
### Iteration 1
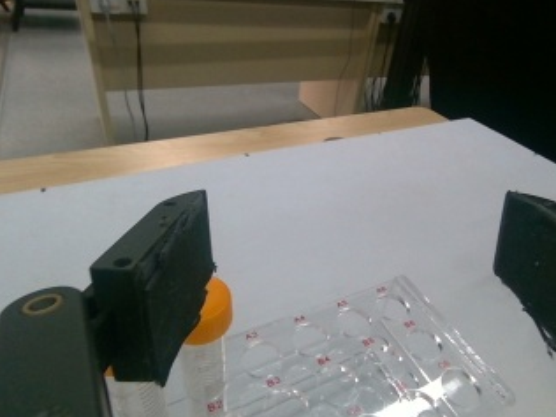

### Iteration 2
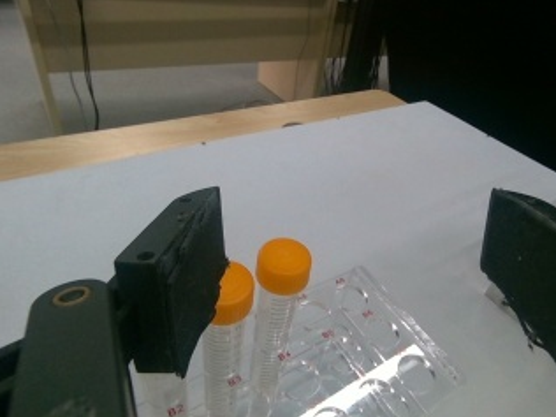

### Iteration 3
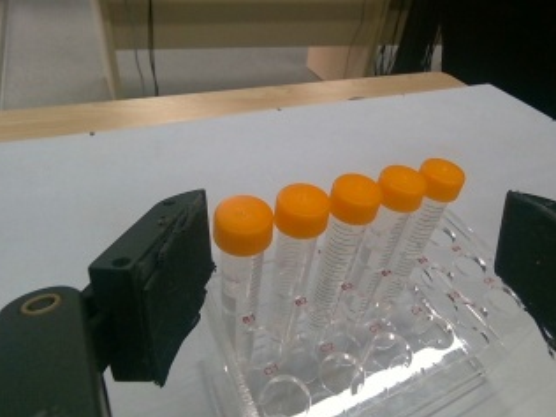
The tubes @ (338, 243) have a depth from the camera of 16.4 centimeters.
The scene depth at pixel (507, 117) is 52.3 centimeters.
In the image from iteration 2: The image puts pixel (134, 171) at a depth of 38.6 centimeters.
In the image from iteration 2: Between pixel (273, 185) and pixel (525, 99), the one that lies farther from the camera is pixel (525, 99).
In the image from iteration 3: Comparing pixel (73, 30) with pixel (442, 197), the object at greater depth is pixel (73, 30).
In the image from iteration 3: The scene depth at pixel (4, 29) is 241.2 centimeters.
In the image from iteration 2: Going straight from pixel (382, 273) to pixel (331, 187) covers 12.2 centimeters.
